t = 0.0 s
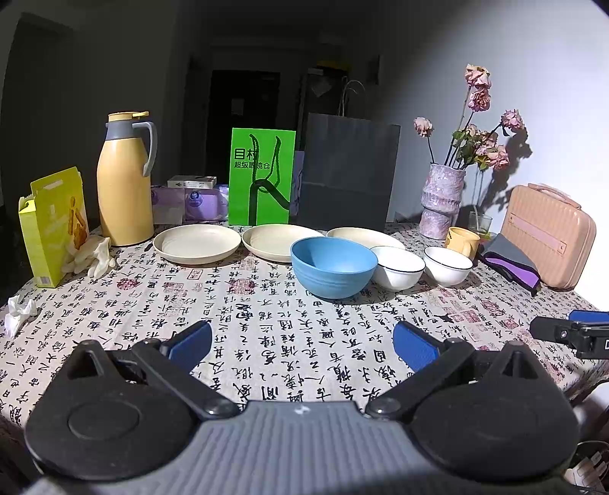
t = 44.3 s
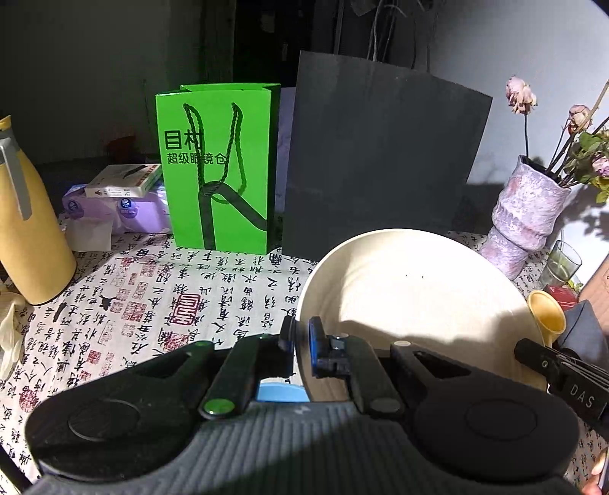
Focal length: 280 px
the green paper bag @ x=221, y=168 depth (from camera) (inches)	15.5
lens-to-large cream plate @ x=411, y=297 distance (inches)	8.7
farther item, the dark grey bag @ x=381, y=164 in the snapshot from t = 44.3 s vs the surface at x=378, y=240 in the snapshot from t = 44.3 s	dark grey bag @ x=381, y=164 in the snapshot from t = 44.3 s
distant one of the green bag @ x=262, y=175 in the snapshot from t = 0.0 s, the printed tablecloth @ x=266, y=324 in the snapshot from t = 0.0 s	green bag
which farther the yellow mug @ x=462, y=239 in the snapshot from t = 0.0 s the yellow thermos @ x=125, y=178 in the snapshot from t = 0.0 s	yellow mug
